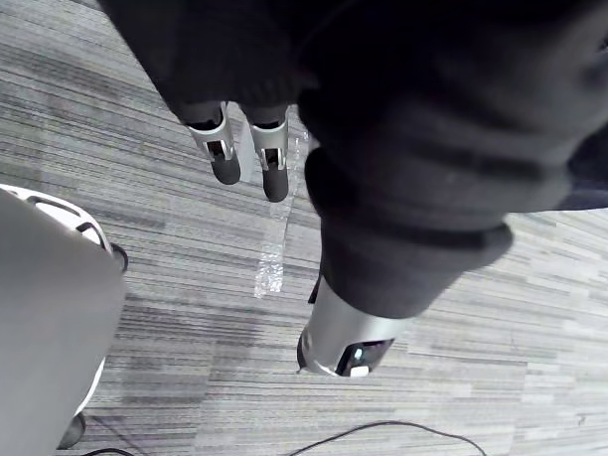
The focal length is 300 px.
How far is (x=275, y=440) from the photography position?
629 mm

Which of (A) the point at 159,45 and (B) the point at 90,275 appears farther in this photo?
(B) the point at 90,275

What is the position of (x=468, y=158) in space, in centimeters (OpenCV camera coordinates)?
(3.3, -1.4, 6.1)

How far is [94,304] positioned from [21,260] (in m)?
0.050

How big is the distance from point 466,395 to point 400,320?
2.986 ft

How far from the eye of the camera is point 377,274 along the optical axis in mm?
83

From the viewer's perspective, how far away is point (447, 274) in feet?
0.264

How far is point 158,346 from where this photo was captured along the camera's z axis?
1.815 feet

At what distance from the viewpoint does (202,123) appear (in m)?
0.135

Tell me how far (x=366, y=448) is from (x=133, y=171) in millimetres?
793

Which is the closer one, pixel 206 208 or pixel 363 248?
pixel 363 248

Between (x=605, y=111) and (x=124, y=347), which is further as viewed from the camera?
(x=124, y=347)

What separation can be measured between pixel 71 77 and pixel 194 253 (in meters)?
0.348

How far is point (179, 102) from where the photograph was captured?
0.099m

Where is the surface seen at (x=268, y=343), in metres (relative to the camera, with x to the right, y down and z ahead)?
(-0.074, 0.241, 0.618)

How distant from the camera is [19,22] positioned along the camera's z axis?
1.563 ft

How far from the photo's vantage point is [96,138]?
20.80 inches
